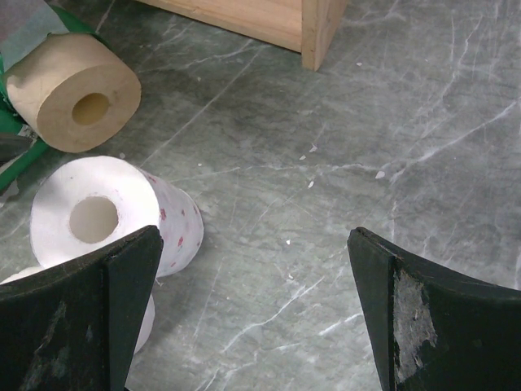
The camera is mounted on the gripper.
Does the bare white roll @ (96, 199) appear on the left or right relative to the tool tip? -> Left
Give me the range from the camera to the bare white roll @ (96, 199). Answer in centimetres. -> 25.4 cm
